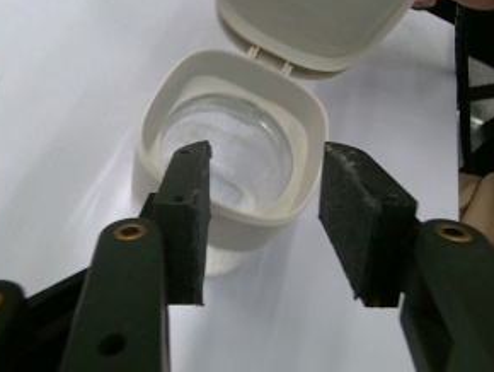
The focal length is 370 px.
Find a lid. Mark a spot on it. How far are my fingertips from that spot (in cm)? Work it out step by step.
Where the fingertips would meet: pixel (262, 173), depth ≈ 11.2 cm
Lid: pixel (315, 11), depth ≈ 15.2 cm
Forward = object depth - fingertip depth = 15.2 - 11.2 = 4.0 cm
Right of the fingertips ≈ 2.6 cm
Down from the fingertips ≈ -6.6 cm
Straight-line distance = sqrt(forward^2 + right^2 + down^2) = sqrt(4.0^2 + 2.6^2 + (-6.6)^2) = 8.1 cm
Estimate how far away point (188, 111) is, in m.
0.176
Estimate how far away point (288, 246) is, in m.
0.243
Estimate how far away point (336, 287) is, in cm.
23.9
